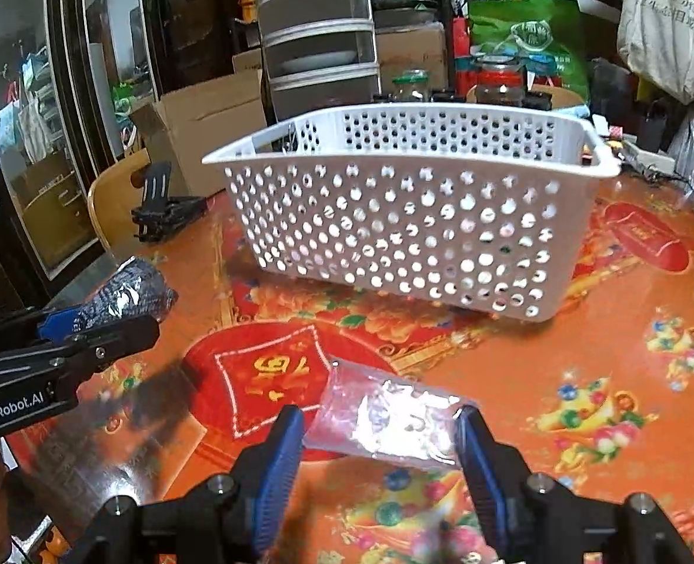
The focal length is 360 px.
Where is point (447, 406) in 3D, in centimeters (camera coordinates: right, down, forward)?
(3.7, 4.6, 12.5)

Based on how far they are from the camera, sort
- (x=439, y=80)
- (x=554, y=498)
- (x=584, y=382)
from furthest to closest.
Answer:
(x=439, y=80) → (x=584, y=382) → (x=554, y=498)

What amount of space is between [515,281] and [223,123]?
0.541 meters

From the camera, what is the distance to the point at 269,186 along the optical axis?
253 mm

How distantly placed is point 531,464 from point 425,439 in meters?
0.086

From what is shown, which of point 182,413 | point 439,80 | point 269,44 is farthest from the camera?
point 439,80

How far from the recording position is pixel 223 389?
0.233m

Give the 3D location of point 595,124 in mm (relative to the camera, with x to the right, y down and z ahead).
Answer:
(473, -326, 539)

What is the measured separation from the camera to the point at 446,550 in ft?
0.414

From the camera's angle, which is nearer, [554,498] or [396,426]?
[554,498]

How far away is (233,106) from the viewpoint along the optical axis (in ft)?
1.829

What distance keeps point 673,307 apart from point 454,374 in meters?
0.216

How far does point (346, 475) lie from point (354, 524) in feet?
0.092

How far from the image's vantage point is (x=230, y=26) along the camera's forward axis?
38.59 inches

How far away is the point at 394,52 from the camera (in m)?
0.890

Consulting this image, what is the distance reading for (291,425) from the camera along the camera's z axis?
102 mm

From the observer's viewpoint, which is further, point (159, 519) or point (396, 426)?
point (396, 426)

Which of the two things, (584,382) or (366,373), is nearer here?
(366,373)

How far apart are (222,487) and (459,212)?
18.3cm

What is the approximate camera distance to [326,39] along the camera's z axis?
23.11 inches

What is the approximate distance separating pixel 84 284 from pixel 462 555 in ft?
1.746

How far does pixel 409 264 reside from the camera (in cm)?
24.2

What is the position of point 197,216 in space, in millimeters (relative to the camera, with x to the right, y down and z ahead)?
(-224, -101, 504)
